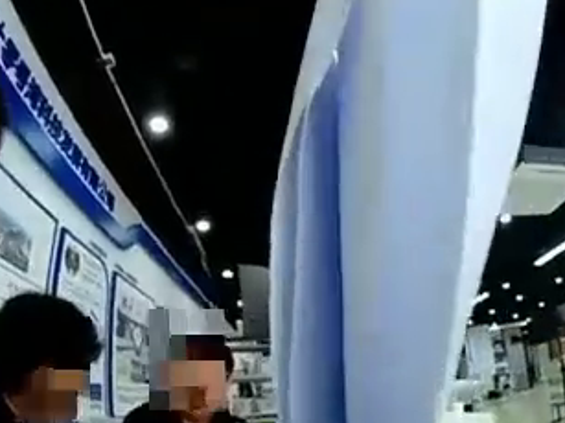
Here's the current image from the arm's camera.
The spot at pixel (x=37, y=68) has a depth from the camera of 1684 millimeters.
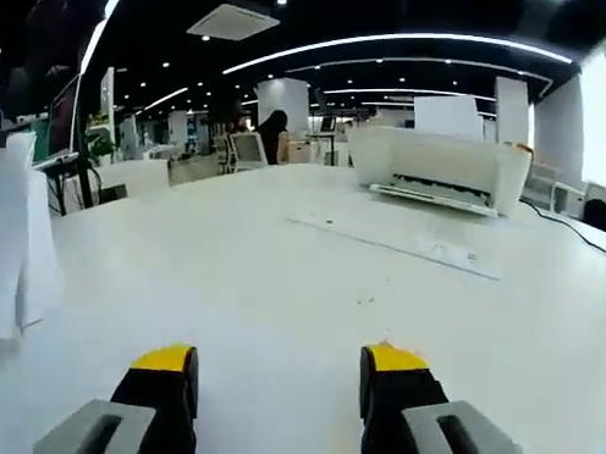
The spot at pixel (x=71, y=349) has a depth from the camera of 109 millimeters.
